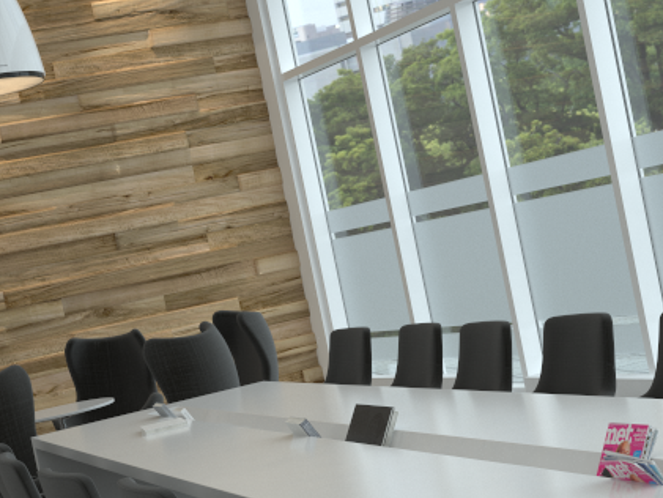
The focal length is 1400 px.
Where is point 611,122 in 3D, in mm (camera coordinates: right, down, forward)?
(1896, -856, 9494)

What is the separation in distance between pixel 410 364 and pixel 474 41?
3892 mm

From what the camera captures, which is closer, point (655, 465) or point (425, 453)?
point (655, 465)

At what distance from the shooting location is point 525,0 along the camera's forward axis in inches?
407

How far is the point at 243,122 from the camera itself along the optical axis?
13822 mm

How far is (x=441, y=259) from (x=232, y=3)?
3.64 metres

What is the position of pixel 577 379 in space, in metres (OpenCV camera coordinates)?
(1.12, 0.59, 6.36)

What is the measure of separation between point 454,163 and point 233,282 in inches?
120

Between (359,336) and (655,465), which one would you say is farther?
(359,336)

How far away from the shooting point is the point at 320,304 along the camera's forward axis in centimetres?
1373

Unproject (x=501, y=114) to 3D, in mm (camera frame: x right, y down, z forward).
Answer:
(1321, -1044, 10894)

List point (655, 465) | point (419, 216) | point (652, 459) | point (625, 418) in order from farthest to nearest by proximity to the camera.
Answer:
1. point (419, 216)
2. point (625, 418)
3. point (652, 459)
4. point (655, 465)

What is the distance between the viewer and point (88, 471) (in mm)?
8278

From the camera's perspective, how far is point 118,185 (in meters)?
13.3

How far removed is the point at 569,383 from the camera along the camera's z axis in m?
6.41

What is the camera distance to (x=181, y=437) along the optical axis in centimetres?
674

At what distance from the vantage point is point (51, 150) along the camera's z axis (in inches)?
517

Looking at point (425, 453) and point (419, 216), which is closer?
point (425, 453)

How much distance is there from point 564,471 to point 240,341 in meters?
7.04

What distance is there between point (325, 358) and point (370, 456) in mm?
8785

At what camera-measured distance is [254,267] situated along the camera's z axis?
45.2 feet

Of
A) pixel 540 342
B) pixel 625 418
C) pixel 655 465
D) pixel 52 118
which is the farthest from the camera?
pixel 52 118

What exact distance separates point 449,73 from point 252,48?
3085mm
